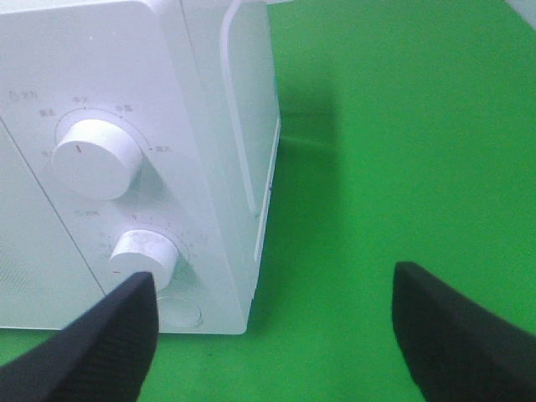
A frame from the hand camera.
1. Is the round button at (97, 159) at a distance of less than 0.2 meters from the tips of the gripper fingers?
Yes.
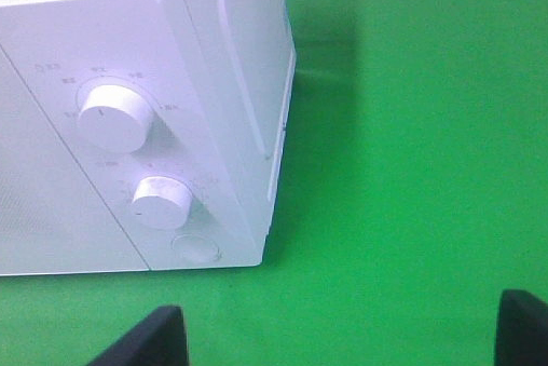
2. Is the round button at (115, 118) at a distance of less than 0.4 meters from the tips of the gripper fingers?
Yes.
